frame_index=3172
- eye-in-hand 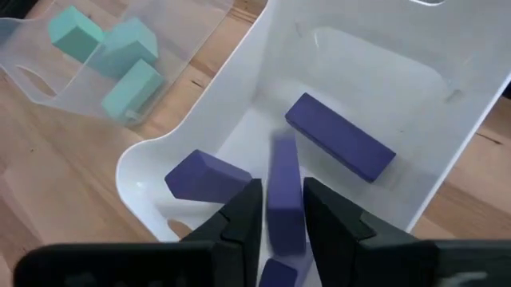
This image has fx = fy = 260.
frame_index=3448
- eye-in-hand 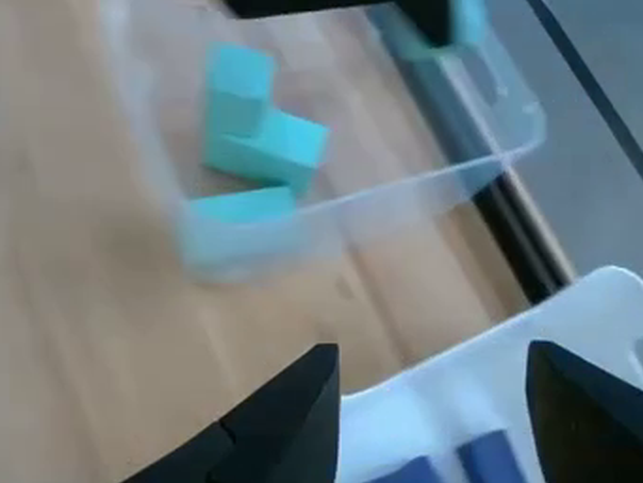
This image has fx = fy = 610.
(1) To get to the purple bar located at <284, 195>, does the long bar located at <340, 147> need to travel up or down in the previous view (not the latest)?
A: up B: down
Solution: B
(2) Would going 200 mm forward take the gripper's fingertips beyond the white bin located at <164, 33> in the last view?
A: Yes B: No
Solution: B
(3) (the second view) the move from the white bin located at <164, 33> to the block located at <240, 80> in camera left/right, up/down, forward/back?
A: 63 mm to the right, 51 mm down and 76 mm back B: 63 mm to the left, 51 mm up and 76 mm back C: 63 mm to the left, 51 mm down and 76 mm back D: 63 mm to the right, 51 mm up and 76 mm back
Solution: A
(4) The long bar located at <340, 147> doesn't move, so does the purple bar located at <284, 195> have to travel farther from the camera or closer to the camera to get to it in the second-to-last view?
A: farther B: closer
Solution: A
